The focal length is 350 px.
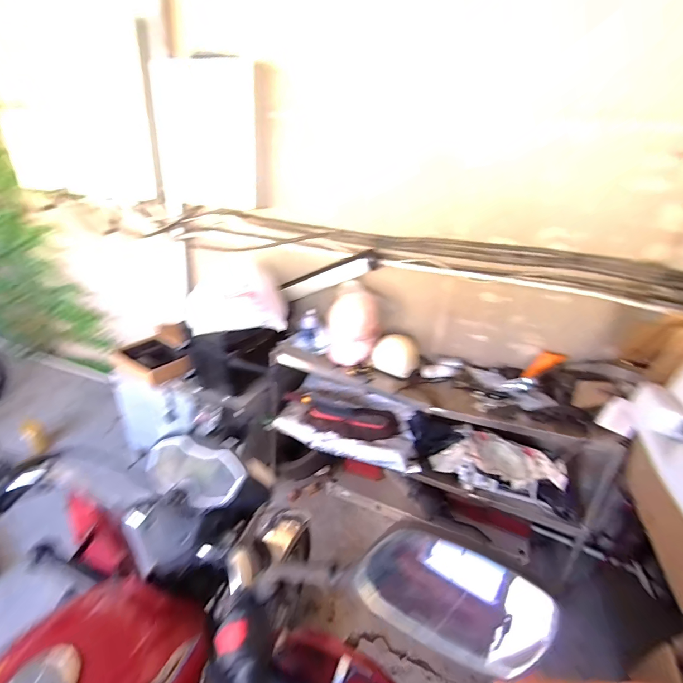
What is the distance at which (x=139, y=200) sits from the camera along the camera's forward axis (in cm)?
211.5

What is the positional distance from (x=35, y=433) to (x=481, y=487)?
97.39 inches

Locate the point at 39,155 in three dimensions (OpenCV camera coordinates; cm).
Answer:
(-179.8, -110.7, 210.2)

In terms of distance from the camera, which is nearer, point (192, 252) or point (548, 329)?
point (548, 329)

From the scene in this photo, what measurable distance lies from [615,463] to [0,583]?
2.48 metres

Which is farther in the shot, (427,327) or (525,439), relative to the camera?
(427,327)

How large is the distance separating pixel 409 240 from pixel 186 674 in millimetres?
1626

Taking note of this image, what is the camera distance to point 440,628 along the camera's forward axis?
22.16 inches

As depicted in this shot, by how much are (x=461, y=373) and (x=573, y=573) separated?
1.06 metres

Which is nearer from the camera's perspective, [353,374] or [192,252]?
[353,374]

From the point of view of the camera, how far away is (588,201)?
1.32 meters

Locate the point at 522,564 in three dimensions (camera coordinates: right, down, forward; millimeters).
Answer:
(798, 988, 1563)

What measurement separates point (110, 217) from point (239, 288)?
1.27 metres

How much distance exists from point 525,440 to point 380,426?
654 millimetres

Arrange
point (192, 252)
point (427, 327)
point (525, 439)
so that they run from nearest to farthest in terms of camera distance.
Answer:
point (525, 439), point (427, 327), point (192, 252)

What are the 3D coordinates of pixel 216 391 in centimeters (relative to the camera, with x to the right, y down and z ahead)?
(-57.1, 23.1, 161.7)

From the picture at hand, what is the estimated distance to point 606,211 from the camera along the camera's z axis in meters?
1.37

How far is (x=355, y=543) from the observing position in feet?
5.67

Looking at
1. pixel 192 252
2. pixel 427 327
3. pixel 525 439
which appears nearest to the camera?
pixel 525 439

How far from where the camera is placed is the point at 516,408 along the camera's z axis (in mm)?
1452

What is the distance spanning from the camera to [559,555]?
1645mm

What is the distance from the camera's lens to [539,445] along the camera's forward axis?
1.55 m

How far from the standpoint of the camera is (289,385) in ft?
6.16
